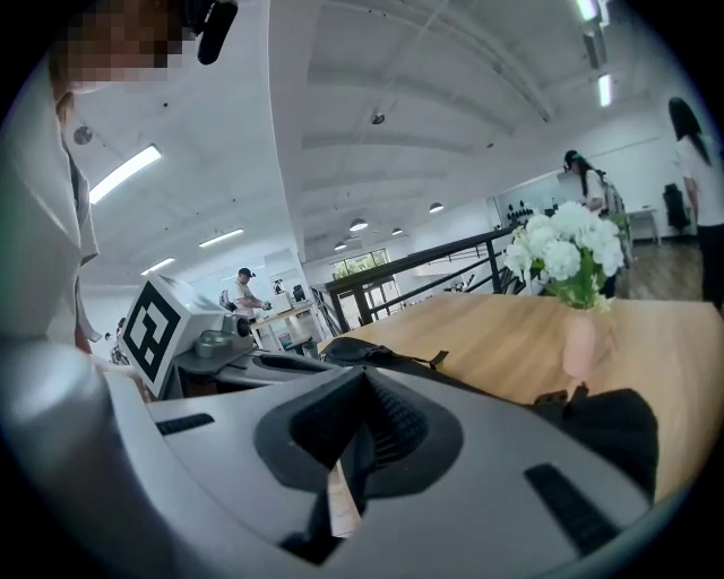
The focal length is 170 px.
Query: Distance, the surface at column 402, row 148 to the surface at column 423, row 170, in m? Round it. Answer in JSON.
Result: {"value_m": 1.5}
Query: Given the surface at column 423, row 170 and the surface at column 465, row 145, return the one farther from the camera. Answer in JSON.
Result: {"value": "surface at column 423, row 170"}
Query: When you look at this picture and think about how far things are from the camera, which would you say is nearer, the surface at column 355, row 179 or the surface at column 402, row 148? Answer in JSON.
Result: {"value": "surface at column 402, row 148"}
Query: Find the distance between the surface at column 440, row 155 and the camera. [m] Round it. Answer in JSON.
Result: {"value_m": 3.8}
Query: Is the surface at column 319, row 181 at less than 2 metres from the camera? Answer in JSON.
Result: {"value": false}
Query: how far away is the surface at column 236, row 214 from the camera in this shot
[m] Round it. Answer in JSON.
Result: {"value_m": 3.5}
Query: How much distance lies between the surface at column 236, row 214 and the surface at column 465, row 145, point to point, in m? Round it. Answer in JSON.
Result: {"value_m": 6.1}
